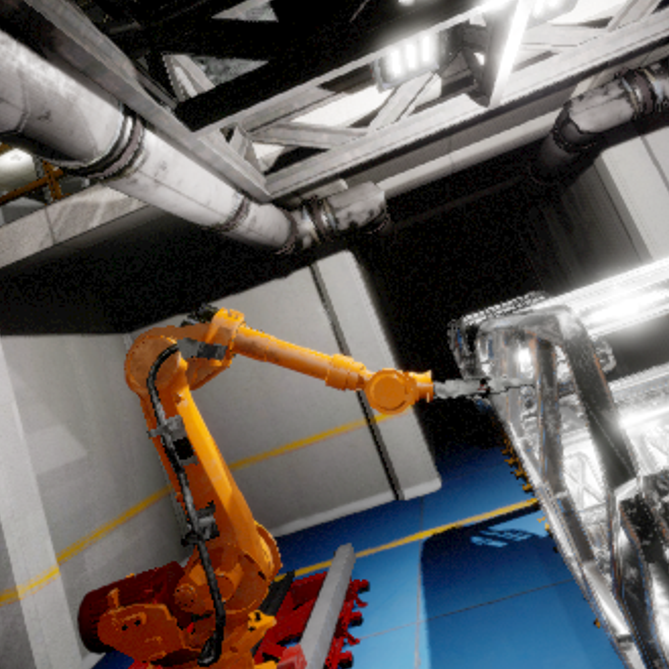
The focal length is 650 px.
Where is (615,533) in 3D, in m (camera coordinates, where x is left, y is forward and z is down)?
(-0.78, 2.07, 0.54)

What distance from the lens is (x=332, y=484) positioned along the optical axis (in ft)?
30.0

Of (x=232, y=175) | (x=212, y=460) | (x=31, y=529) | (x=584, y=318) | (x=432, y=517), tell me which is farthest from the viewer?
(x=432, y=517)

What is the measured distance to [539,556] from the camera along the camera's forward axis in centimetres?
566

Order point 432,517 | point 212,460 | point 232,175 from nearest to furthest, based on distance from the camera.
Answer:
1. point 212,460
2. point 232,175
3. point 432,517

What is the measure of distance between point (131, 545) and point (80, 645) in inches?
58.8

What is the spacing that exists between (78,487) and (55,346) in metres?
1.63

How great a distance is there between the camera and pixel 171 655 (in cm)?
347

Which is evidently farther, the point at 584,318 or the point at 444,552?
the point at 444,552

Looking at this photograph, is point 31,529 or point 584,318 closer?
point 584,318

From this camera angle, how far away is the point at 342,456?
29.9 ft

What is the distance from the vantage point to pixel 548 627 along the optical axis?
179 inches

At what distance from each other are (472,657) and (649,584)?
9.67ft

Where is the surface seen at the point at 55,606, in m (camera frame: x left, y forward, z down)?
(2.44, 5.86, 2.30)

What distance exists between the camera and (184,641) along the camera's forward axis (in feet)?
12.4

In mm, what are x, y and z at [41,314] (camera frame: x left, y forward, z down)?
(3515, 7506, -265)

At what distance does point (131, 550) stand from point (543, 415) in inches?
250

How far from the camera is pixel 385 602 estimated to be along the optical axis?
19.0 ft

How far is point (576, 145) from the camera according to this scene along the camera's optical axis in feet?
24.6

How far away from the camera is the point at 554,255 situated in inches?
556

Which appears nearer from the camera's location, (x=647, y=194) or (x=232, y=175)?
(x=232, y=175)

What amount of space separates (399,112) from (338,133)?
0.53 meters

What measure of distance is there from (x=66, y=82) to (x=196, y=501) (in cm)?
216
